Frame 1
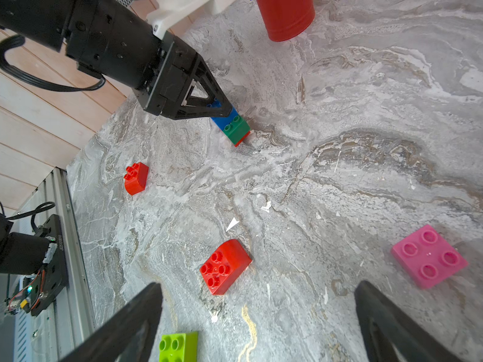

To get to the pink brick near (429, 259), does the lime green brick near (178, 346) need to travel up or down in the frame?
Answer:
Up.
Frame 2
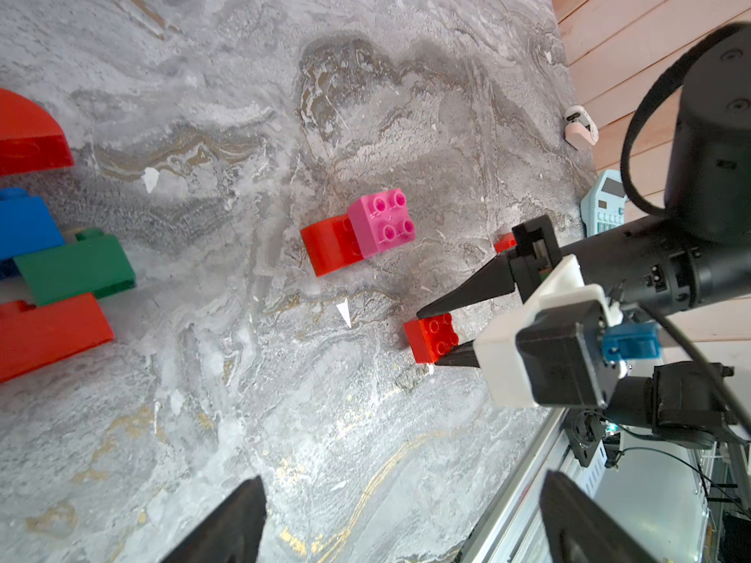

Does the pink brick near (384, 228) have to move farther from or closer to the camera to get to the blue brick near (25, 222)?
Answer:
Closer.
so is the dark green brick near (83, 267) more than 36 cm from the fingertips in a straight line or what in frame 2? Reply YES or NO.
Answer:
NO.
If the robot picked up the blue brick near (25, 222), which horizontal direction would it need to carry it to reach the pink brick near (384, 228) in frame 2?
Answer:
Right.
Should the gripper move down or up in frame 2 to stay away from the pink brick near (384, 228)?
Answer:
Down.
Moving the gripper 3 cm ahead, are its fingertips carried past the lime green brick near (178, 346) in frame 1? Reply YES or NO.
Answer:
NO.
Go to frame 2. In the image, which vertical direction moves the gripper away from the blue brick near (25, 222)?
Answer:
Down.
